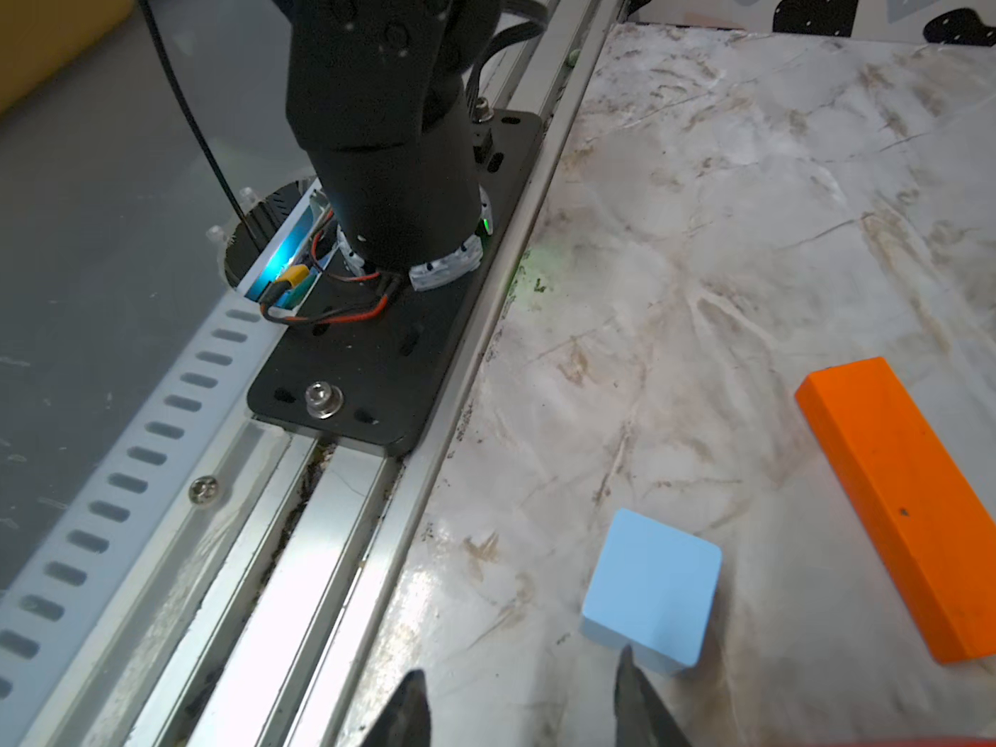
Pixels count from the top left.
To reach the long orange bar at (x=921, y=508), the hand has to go right.
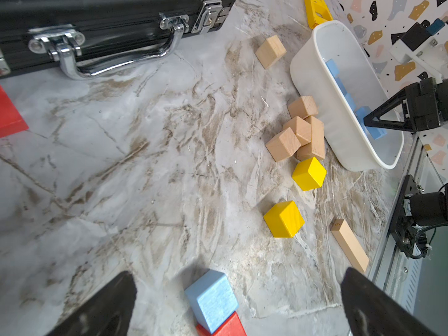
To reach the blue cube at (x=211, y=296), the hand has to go left.
